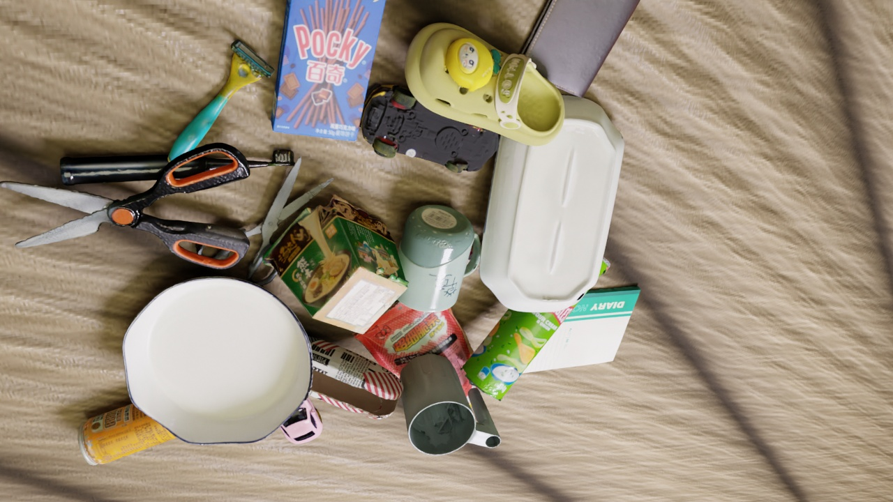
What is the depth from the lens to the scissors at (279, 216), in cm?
69.9
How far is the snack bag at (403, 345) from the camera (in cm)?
87.3
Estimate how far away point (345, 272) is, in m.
0.65
